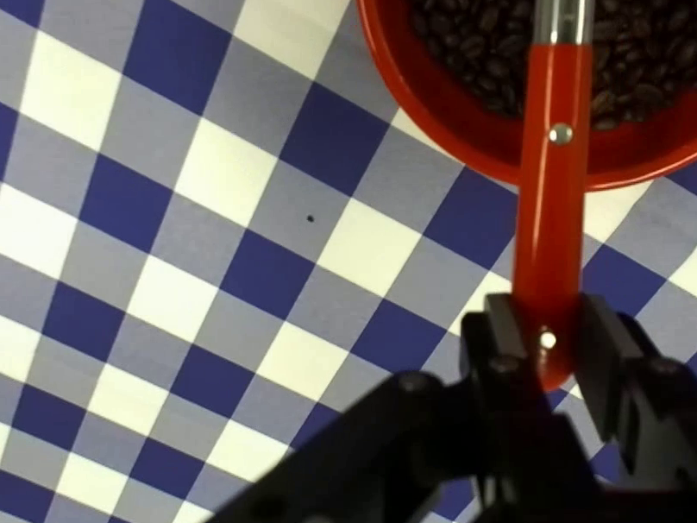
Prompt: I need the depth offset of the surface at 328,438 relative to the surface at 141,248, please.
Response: -10.1 inches

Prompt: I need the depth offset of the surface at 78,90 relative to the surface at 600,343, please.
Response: 7.2 inches

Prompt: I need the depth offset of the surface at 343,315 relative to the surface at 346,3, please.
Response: 3.0 inches

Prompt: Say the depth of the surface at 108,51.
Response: 12.4 inches

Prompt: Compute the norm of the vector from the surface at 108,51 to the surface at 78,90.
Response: 1.1 inches

